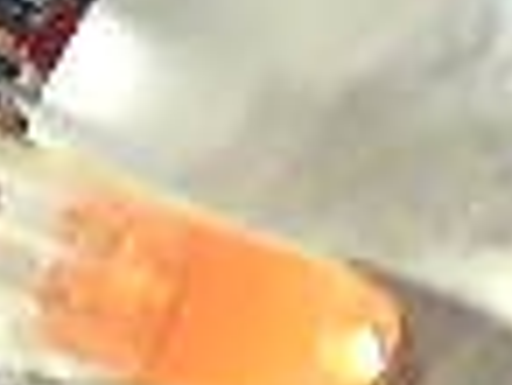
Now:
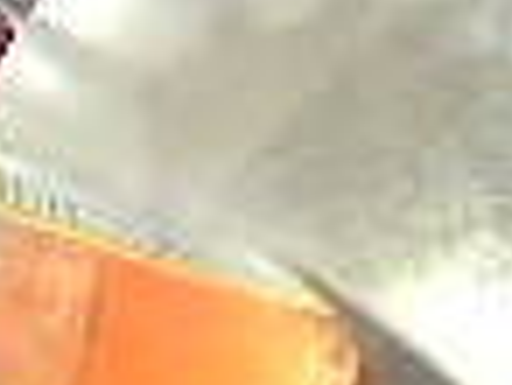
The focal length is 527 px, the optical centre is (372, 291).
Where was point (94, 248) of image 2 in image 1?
[174, 211]
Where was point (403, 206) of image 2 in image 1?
[421, 183]
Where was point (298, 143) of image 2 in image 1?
[321, 151]
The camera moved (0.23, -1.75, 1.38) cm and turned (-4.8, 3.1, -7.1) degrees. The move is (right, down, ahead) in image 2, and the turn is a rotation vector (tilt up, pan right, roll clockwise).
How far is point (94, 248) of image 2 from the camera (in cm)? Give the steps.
Same point in image 1: (174, 211)
Lens distortion: too large to triangulate
Depth by eye ≈ 6.2 cm
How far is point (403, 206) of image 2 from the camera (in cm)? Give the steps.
Same point in image 1: (421, 183)
Lens distortion: small
With the camera's turn undone = (421, 183) rotated by (4.8, -3.1, 7.1) degrees = (409, 142)
Disparity in y = 142 − 206 = -64 px
Pixels from centre = 142 − 291 = -149 px
Depth = (focal length × move down − pixels from centre × move ahead) / disparity = (527 × (-1.75) − (-149) × 1.38) / (-64) = (-922.25 − (-205.62)) / (-64) = -716.63 / (-64) = 11.2 cm
